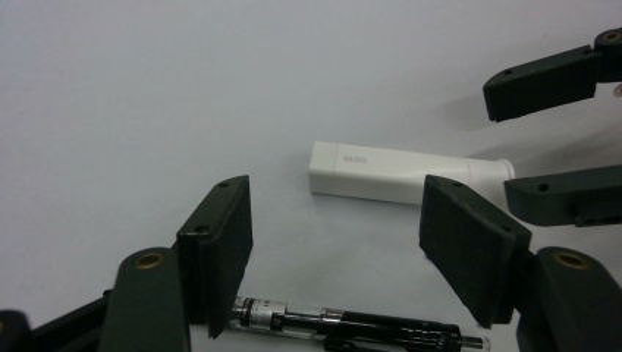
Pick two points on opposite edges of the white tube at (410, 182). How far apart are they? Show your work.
True size ≈ 2.4 cm
Endpoints: (408, 203), (413, 153)
Size in pixels = sqrt((413 - 408)^2 + (203 - 153)^2) = 50 px
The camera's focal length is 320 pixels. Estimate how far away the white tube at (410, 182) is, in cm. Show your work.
Depth = focal length * true size / size in pixels = 320 * 2.4 / 50 = 15.4 cm
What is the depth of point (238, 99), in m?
0.202
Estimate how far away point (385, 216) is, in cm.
15.6
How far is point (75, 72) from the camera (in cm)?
21.5
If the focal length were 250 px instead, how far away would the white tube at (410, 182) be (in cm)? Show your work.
Depth = focal length * true size / size in pixels = 250 * 2.4 / 50 = 12.0 cm
